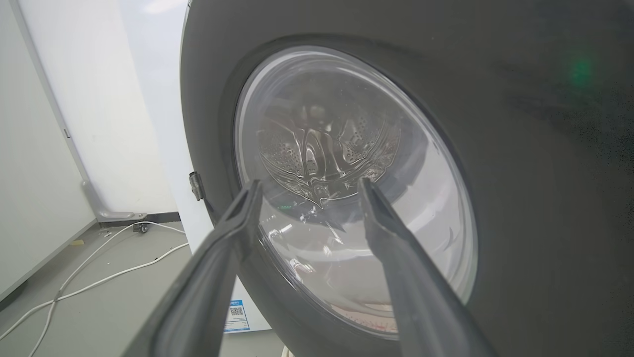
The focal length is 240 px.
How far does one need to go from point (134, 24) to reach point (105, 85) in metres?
0.766

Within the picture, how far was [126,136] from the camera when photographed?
3.161 ft

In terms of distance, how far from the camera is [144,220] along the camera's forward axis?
1.108 meters

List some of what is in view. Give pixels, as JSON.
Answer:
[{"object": "washing machine door", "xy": [346, 124]}]

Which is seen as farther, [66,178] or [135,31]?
[66,178]

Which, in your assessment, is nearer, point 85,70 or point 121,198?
point 85,70

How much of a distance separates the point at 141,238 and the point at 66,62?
73.9 cm

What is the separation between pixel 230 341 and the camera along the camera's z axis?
0.606m

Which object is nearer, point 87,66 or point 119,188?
point 87,66

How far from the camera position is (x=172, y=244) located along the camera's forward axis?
99.8cm

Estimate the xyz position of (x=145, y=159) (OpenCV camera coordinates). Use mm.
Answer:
(-716, -50, 1011)

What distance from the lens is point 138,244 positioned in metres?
1.011

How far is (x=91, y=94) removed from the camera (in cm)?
88.6

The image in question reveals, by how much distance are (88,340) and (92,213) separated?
0.642 metres

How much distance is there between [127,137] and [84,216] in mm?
415

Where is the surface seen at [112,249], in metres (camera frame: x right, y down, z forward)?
(-0.855, 0.330, 0.996)

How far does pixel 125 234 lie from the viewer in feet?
3.554

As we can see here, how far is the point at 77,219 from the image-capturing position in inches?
38.58
